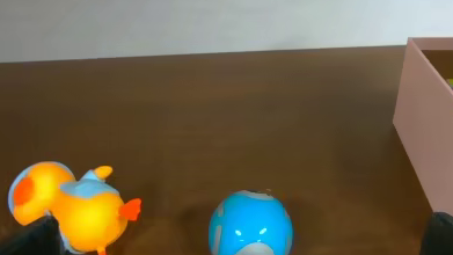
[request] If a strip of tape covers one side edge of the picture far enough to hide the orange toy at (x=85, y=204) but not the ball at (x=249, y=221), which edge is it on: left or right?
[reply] Left
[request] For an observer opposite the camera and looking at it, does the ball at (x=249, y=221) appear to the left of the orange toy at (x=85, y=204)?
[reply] Yes
